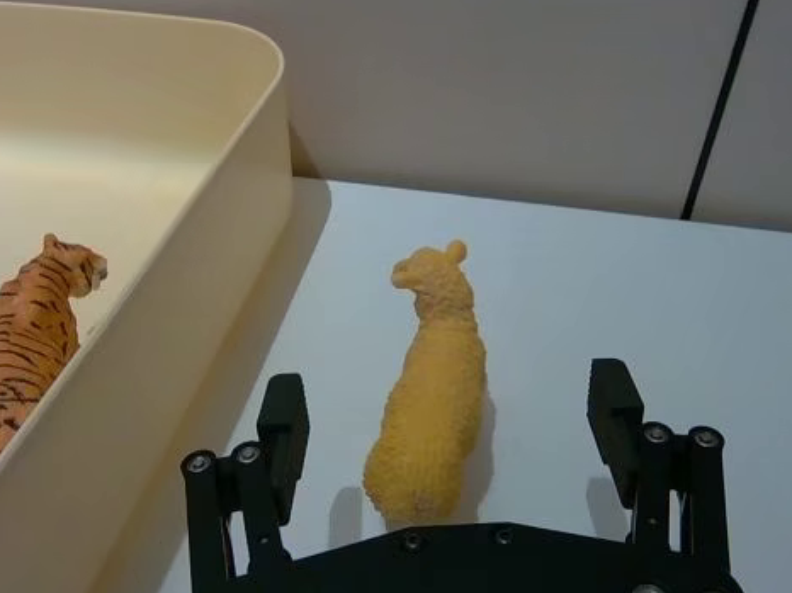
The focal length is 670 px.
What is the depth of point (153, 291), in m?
0.190
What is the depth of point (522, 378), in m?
0.258
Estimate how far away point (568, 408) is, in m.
0.249
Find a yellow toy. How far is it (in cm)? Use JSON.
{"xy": [425, 349], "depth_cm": 20.0}
